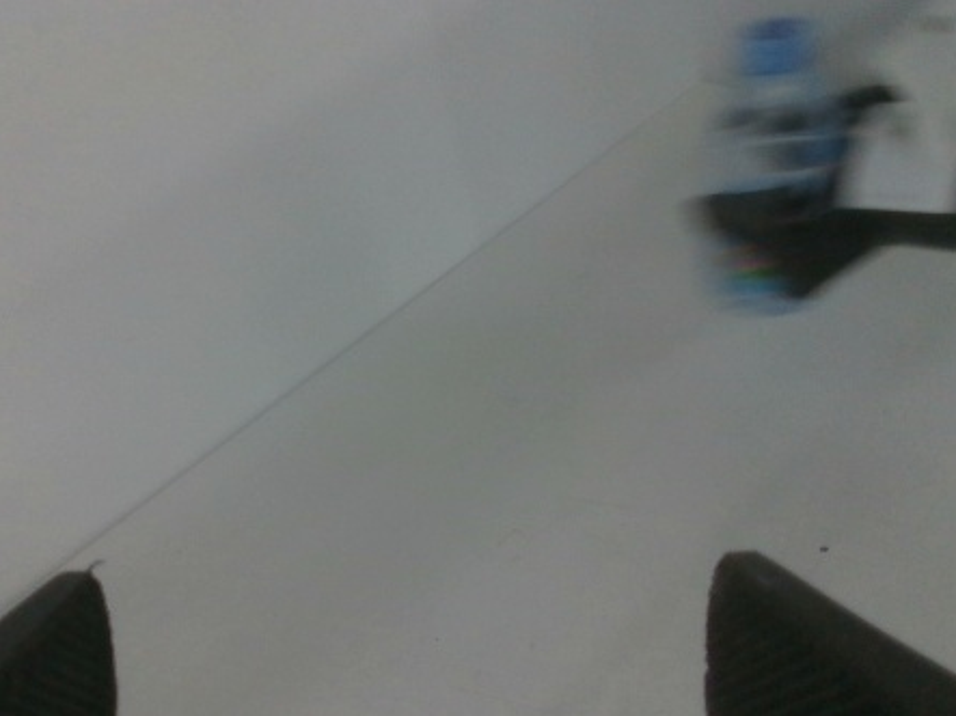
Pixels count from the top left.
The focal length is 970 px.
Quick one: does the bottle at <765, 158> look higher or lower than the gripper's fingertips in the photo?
Higher.
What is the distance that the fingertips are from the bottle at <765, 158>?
Roughly 42.7 cm.
